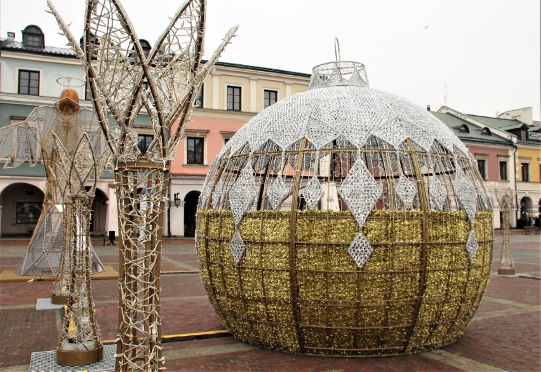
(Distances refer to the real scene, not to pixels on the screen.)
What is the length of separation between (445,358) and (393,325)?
0.91 metres

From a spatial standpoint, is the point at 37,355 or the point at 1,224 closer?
the point at 37,355

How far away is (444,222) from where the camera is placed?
6574mm

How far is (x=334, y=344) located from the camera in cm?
661

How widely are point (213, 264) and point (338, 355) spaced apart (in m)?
2.14

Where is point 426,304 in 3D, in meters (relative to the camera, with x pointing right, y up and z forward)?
(2.04, -1.55, 6.53)

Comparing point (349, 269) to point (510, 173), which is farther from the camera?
point (510, 173)

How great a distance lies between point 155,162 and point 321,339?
361cm

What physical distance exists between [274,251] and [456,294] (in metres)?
2.56

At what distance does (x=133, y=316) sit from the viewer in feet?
14.7

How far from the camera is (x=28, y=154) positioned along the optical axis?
14.2 meters

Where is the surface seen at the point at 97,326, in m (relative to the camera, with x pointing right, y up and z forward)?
(-2.45, -1.98, 7.04)

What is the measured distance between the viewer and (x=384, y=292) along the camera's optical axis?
6.32 m

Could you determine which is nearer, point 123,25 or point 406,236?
point 123,25

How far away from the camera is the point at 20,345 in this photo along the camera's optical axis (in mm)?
7602

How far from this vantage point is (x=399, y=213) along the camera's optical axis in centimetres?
636

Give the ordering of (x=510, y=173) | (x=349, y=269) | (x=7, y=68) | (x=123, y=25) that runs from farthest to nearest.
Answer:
(x=510, y=173)
(x=7, y=68)
(x=349, y=269)
(x=123, y=25)

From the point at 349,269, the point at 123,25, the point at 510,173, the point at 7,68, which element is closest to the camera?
the point at 123,25

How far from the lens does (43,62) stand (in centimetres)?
2923

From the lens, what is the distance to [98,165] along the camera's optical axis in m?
10.5

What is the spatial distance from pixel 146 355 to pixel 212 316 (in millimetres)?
5217

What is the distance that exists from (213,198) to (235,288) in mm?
1438

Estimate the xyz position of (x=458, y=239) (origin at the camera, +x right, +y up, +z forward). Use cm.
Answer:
(252, -72, 668)
